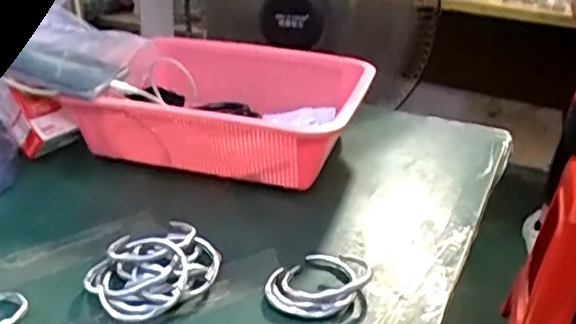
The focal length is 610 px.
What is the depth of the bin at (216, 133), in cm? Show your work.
Edge pixels: (59, 97), (336, 143)
Real size ≈ 30.0 cm
Size in the image = √((336 - 59)² + (143 - 97)²) = 281 px
Distance = focal length × real size / size in the image = 610 × 30.0 / 281 = 65.1 cm
